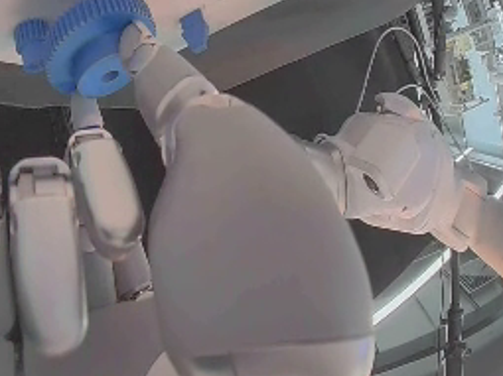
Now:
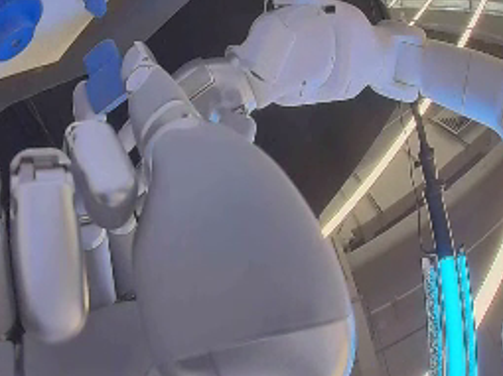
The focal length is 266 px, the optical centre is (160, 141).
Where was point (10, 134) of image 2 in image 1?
[39, 135]
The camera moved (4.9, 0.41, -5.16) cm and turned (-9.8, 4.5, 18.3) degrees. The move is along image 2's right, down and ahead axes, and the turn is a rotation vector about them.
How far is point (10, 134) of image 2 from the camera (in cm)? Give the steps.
Match in image 1: (39, 135)
Lens distortion: too large to triangulate
Estimated depth ≈ 69.6 cm
